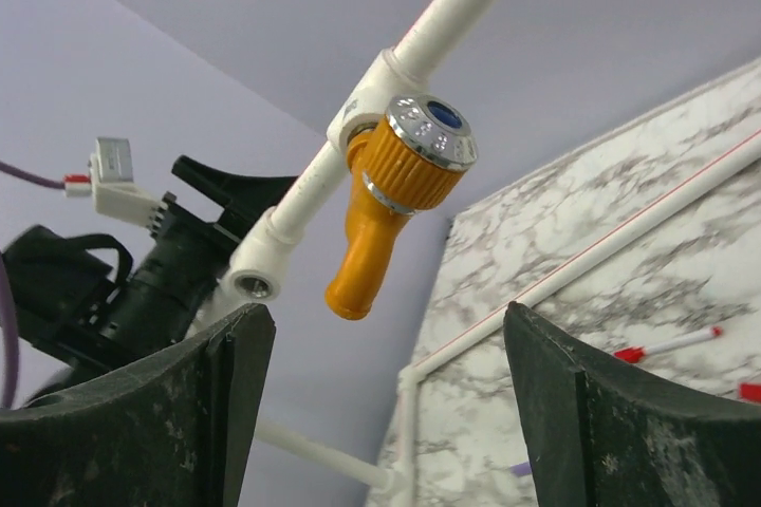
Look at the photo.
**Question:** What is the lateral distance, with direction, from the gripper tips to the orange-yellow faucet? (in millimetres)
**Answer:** right by 8mm

